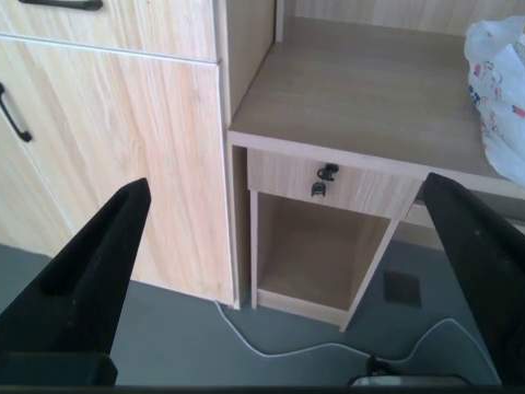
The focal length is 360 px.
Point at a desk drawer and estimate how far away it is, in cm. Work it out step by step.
Location: (366, 192)
Opposite edges: (248, 168), (413, 200)
Size in the image = √((413 − 248)² + (200 − 168)²) = 168 px
Actual size ≈ 27.5 cm
Depth = focal length × actual size / size in the image = 360 × 27.5 / 168 = 58.9 cm
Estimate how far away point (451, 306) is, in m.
1.045
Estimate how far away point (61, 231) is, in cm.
90.4
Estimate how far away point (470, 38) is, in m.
0.551
